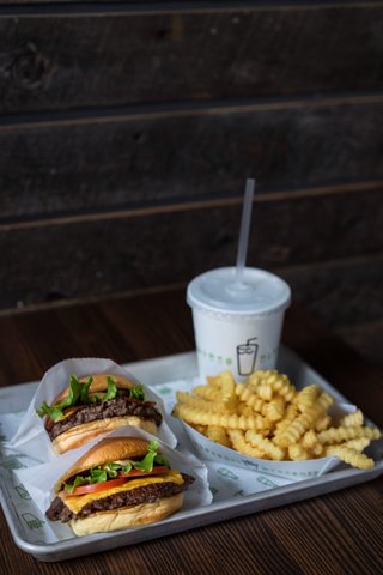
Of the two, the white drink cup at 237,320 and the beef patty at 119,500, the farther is the white drink cup.
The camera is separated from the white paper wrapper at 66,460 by 37.8in.
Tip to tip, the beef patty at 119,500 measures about 4.3in.
